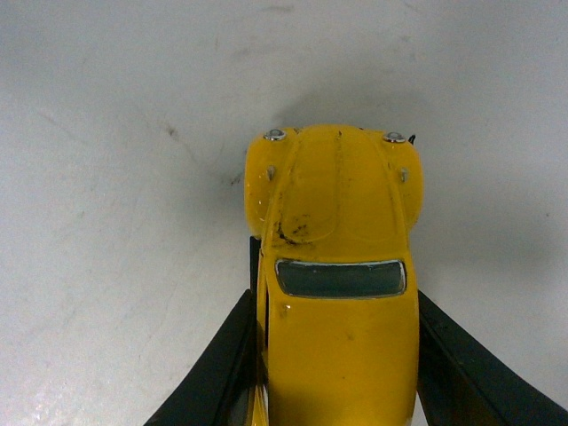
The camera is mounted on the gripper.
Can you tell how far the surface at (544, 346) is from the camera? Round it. 13 cm
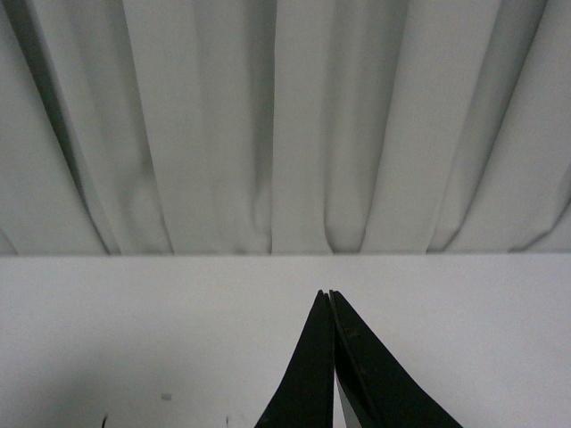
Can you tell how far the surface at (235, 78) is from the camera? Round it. 37 cm
